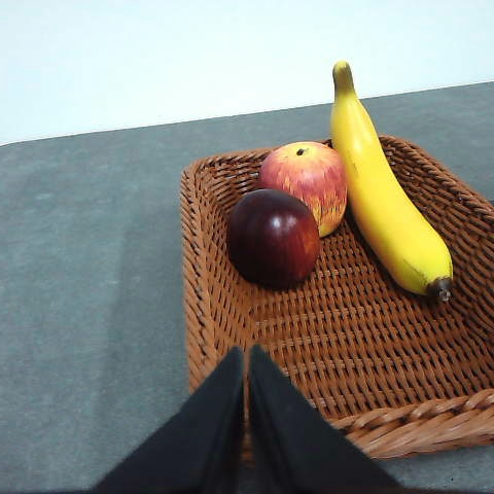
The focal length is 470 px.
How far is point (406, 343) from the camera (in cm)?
27.4
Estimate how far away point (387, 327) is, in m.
0.287
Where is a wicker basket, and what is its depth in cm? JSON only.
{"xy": [218, 309], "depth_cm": 24.7}
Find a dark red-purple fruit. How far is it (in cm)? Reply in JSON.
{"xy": [273, 236], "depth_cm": 29.6}
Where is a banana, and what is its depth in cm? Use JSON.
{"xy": [383, 197], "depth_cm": 33.7}
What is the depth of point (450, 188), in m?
0.324
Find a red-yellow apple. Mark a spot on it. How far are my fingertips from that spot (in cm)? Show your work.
Where the fingertips would meet: pixel (250, 359), depth ≈ 12.3 cm
Red-yellow apple: pixel (306, 180), depth ≈ 33.7 cm
Ahead = object depth − fingertip depth = 33.7 − 12.3 = 21.4 cm
Right of the fingertips ≈ 4.2 cm
Down from the fingertips ≈ -7.8 cm
Straight-line distance = √(ahead² + right² + down²) = √(21.4² + 4.2² + (-7.8)²) = 23.2 cm
